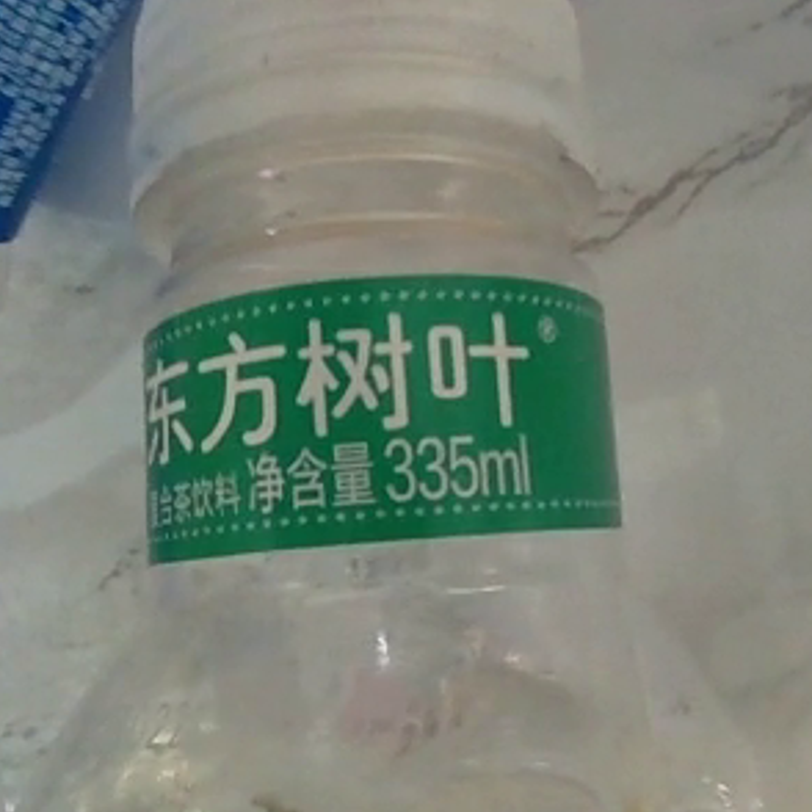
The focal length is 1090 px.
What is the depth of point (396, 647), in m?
0.076
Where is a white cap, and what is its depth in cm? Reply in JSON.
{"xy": [316, 9], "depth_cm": 8.0}
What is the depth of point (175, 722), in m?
0.078
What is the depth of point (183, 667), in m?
0.079
